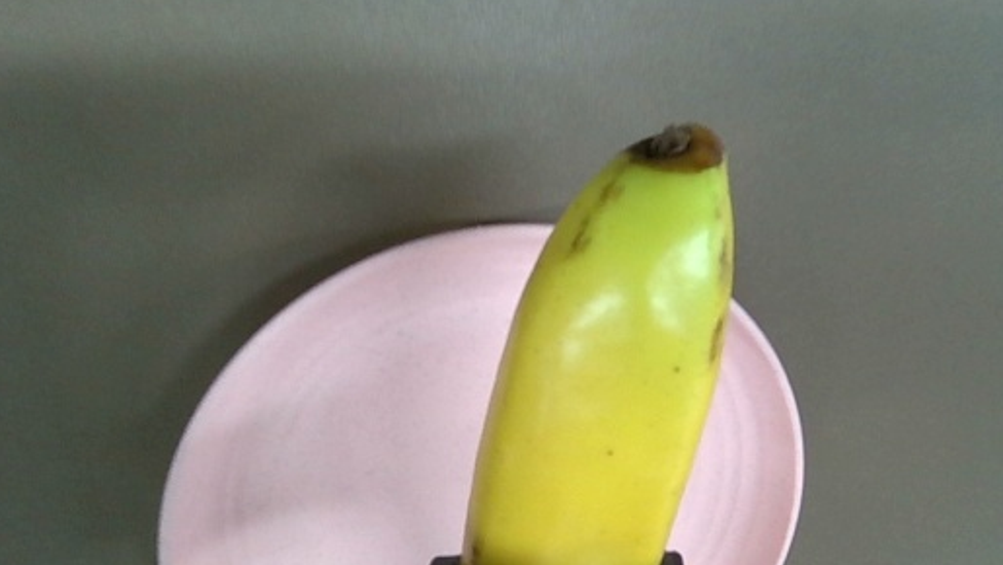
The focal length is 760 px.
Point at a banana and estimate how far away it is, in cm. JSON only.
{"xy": [606, 378], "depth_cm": 11.7}
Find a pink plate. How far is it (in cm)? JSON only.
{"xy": [320, 466], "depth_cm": 22.2}
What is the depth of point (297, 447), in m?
0.216
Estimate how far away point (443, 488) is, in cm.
23.7
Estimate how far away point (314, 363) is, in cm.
20.7
